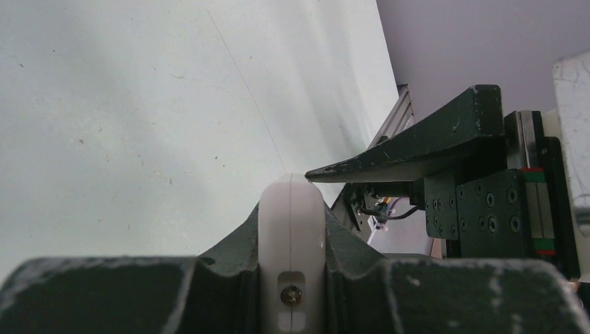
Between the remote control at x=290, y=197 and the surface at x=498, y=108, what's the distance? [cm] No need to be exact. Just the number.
9
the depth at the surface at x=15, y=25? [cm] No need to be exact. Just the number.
17
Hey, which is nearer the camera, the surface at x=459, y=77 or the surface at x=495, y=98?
surface at x=495, y=98
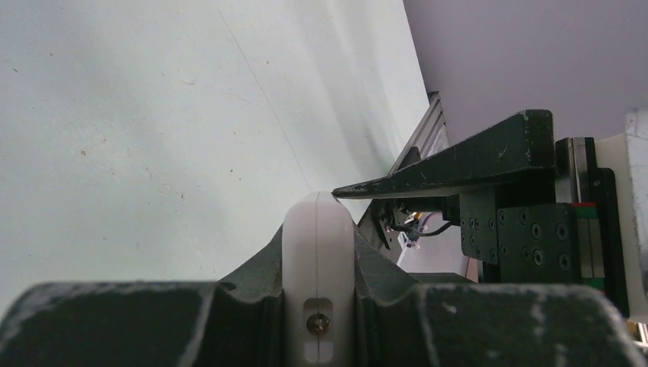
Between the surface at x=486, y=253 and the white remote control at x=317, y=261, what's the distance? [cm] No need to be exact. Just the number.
13
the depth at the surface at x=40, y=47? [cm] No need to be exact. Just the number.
18
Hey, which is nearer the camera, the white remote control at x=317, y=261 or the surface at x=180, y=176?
white remote control at x=317, y=261
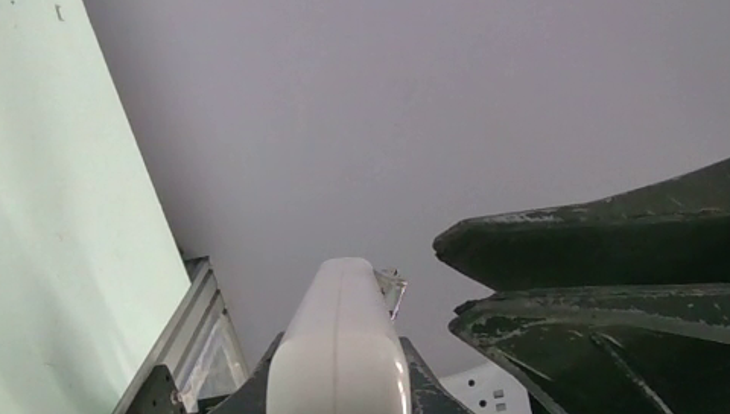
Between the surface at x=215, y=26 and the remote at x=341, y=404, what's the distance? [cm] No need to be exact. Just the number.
70
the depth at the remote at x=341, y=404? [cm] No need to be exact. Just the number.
7
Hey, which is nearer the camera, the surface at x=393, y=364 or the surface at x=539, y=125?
surface at x=393, y=364
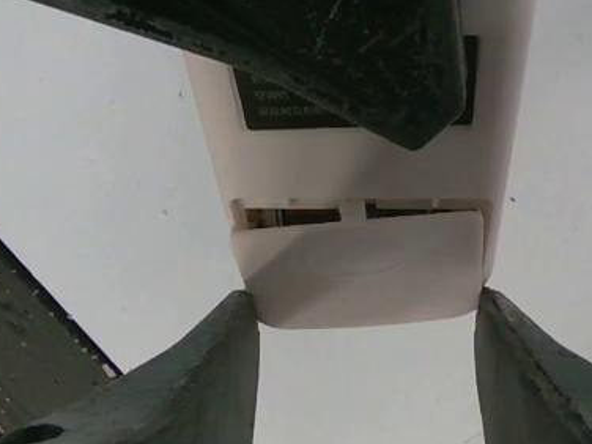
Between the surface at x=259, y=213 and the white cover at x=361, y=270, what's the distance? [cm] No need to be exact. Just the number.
2
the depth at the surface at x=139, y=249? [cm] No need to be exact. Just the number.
27
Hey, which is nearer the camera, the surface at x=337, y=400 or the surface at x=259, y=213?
surface at x=259, y=213
